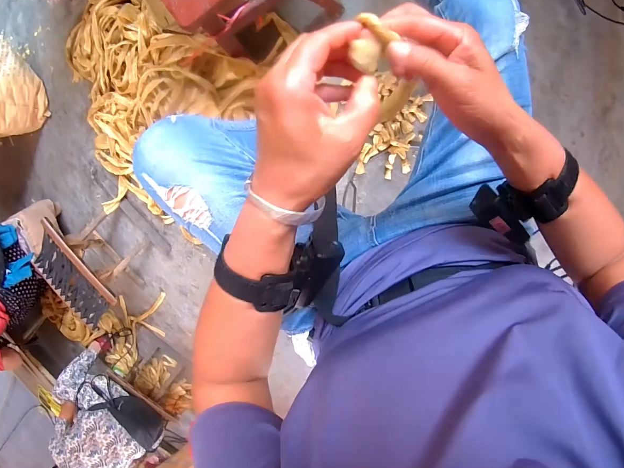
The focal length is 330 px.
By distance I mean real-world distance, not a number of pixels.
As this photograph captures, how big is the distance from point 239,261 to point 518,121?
0.754 ft

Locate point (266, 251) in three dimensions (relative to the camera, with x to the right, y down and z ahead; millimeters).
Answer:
(-31, 12, 225)

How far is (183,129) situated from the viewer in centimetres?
34.6

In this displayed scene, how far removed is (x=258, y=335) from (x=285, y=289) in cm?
5.4

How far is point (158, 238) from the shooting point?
101.5cm

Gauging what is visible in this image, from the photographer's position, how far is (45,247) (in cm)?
76.5

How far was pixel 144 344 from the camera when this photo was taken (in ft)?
4.322

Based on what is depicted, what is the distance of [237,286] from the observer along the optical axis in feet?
0.788

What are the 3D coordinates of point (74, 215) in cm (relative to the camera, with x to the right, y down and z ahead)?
(-95.9, -5.7, 106.3)

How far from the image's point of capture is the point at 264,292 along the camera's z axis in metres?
0.244

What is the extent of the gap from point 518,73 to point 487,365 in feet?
1.175

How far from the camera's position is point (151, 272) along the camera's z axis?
1.121 m

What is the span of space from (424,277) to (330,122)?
210 millimetres

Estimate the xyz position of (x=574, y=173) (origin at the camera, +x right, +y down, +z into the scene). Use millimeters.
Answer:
(220, -46, 205)

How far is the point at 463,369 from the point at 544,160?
6.66 inches

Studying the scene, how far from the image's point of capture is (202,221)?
1.202 ft

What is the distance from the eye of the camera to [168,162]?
0.336 m
